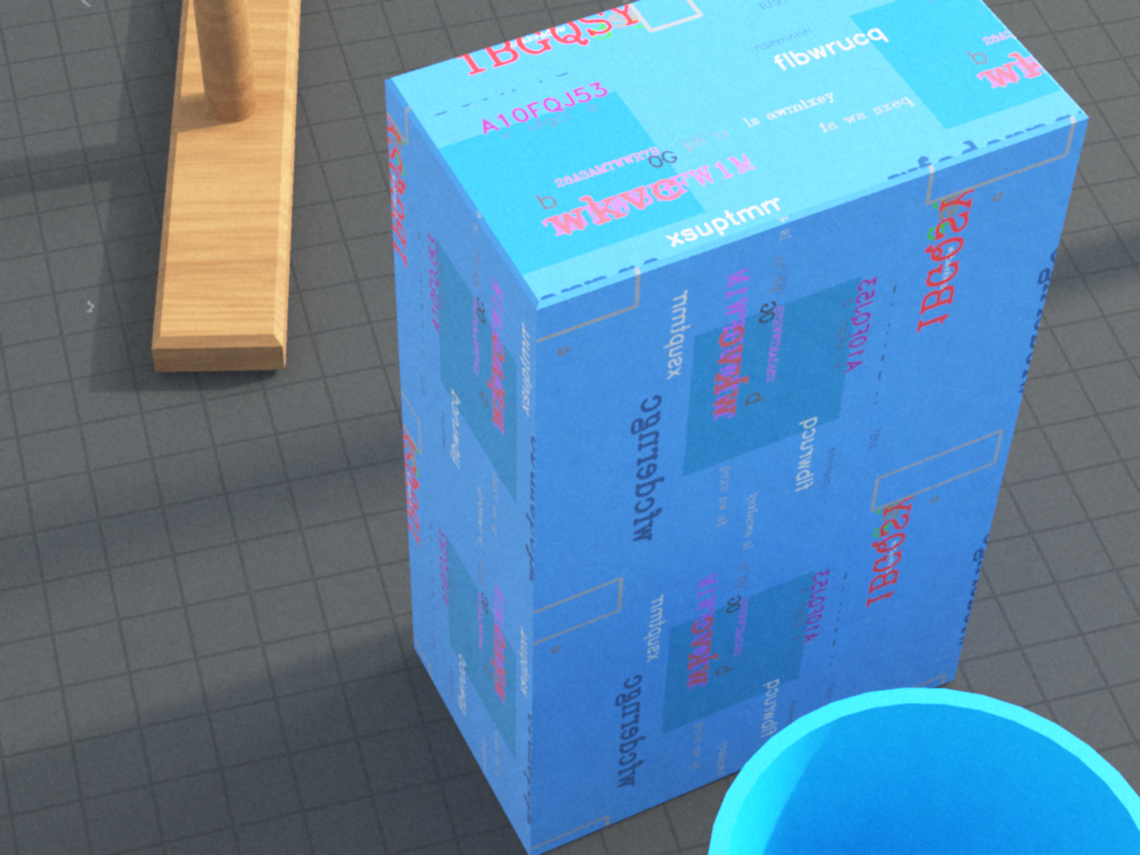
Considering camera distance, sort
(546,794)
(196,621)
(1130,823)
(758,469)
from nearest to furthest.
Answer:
(1130,823)
(758,469)
(546,794)
(196,621)

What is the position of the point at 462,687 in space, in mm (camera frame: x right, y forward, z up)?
(-22, 497, -52)

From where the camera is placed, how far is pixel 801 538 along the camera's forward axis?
0.453 metres

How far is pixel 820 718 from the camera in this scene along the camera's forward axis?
409 millimetres

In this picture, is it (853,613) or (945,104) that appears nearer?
(945,104)

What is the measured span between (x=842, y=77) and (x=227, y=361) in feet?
0.695

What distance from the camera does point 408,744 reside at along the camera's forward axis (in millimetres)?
511

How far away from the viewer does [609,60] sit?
1.334 feet

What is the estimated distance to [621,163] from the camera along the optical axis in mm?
391

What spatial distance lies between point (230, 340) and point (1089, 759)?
0.796 ft

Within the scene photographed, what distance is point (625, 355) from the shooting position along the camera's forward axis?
0.389 m

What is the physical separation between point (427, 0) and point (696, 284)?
0.300 metres

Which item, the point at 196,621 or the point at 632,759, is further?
the point at 196,621

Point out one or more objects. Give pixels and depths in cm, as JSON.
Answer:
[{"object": "box", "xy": [709, 372], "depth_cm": 40.3}]

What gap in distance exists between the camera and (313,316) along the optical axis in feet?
1.930

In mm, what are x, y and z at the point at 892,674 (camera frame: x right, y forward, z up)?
(66, 508, -51)

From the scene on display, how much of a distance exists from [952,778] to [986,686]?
0.335 ft

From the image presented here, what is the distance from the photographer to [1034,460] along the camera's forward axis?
1.848 ft
